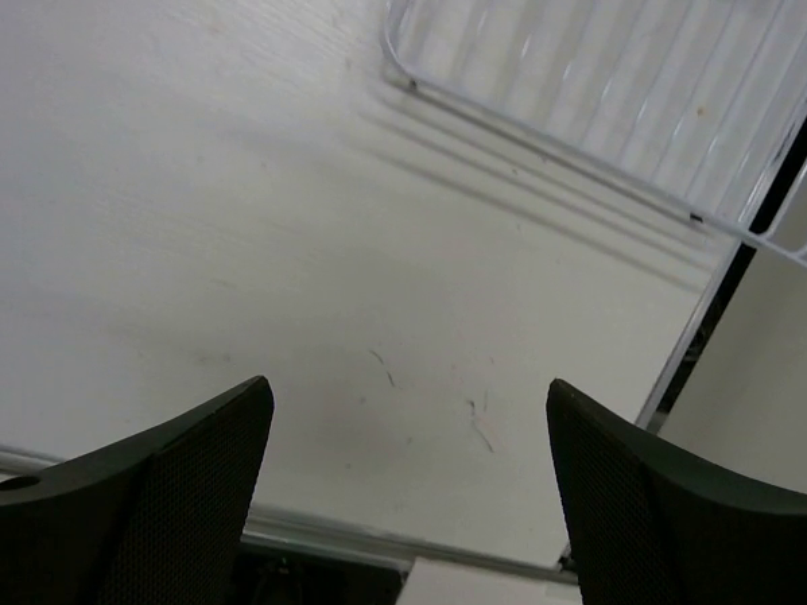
How should I move, left or right, to get my gripper in line with the rack near x=681, y=100?
right
The rack near x=681, y=100 — how far ahead of the fingertips along the approach axis?
~28.2 cm
